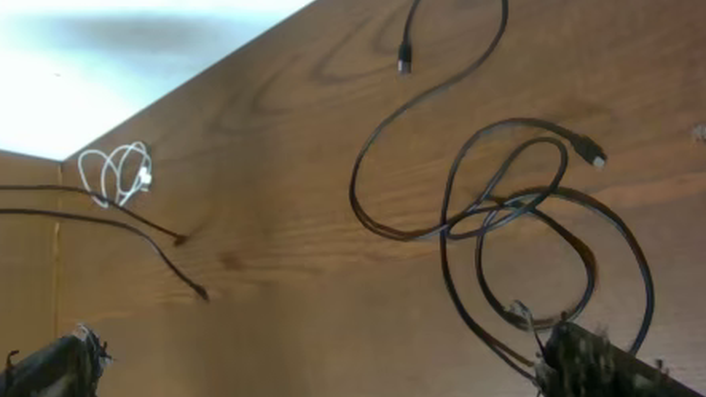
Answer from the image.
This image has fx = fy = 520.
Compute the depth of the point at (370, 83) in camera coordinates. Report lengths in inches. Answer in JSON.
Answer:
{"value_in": 23.6}
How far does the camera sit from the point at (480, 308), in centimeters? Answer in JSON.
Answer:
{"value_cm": 49.0}
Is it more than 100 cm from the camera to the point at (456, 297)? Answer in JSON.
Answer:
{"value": false}
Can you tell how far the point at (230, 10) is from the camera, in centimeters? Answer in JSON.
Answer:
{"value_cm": 66.4}
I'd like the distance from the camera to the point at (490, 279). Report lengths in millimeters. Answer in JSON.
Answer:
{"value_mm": 489}
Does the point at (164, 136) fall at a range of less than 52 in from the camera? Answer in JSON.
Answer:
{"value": true}
